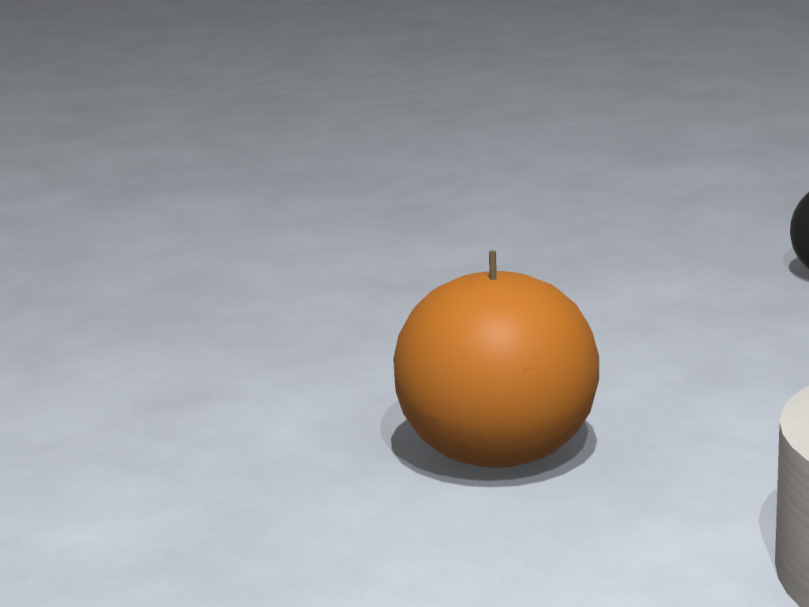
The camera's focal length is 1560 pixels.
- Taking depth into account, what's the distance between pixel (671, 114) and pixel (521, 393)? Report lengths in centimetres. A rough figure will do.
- Around 63 cm.
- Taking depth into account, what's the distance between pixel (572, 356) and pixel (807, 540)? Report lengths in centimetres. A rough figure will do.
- Around 11 cm.
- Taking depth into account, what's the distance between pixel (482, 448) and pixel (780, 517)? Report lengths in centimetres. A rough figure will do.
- Around 11 cm.
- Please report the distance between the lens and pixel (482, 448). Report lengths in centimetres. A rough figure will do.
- Around 54 cm.
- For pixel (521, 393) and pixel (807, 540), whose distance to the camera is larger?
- Pixel (521, 393).
